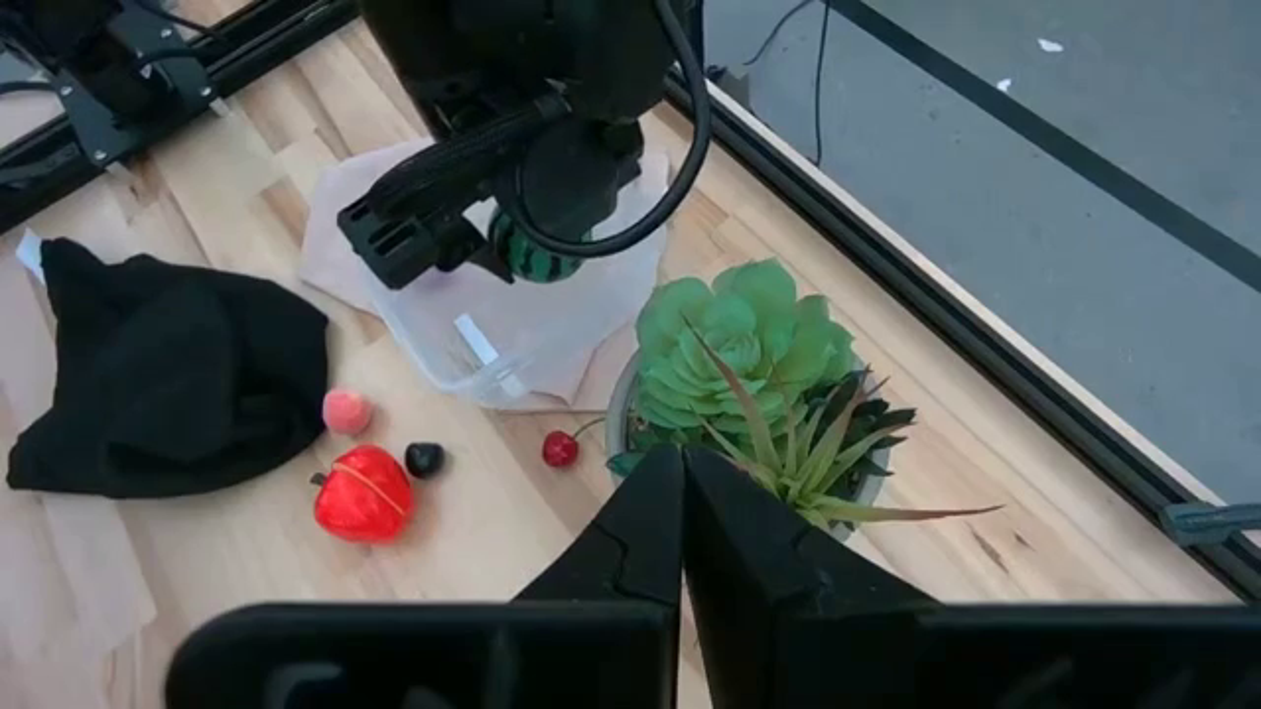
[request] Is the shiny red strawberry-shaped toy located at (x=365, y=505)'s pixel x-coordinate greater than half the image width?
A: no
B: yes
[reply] A
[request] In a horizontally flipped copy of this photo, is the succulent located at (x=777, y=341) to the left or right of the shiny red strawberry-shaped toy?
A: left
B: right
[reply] A
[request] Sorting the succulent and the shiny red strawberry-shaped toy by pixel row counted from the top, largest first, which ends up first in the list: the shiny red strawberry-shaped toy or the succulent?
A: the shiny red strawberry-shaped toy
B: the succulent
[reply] A
